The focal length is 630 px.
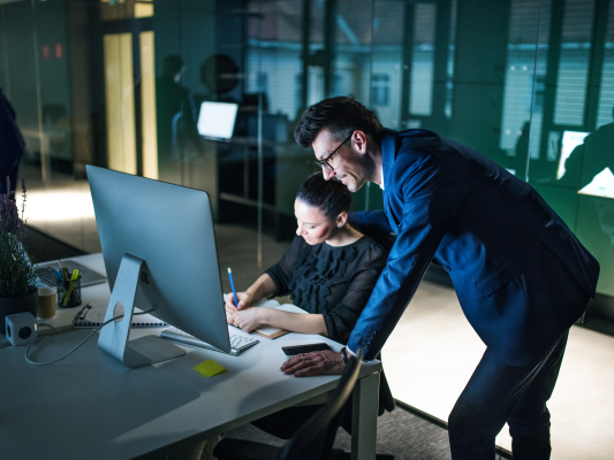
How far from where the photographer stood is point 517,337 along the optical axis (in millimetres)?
1852

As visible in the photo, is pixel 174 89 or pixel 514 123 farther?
pixel 174 89

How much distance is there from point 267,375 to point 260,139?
4.20 meters

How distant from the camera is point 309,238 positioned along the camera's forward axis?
2.37 meters

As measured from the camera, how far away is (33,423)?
1.47 meters

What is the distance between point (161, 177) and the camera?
18.2ft

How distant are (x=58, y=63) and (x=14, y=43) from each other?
1.32 feet

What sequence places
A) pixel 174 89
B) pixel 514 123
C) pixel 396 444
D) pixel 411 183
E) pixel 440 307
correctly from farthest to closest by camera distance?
pixel 174 89 > pixel 440 307 > pixel 514 123 > pixel 396 444 > pixel 411 183

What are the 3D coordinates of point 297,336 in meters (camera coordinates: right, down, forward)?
(-0.03, 0.34, 2.03)

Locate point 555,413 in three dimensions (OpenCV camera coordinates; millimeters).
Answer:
(1122, 829, 2874)

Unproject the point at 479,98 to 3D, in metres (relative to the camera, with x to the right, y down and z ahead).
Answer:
(0.94, -0.72, 3.47)

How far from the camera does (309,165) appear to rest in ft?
17.6

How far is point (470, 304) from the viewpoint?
1.91 meters

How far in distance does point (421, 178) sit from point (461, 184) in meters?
0.13

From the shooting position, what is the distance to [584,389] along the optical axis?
2929mm

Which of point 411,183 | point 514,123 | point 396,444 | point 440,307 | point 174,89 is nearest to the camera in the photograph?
point 411,183

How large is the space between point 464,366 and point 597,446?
0.77m

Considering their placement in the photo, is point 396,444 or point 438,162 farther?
point 396,444

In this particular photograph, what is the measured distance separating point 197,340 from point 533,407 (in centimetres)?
113

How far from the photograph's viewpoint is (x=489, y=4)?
337 centimetres

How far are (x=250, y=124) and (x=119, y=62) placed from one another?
126 centimetres

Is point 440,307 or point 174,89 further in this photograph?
point 174,89

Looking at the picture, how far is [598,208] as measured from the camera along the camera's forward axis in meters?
2.80
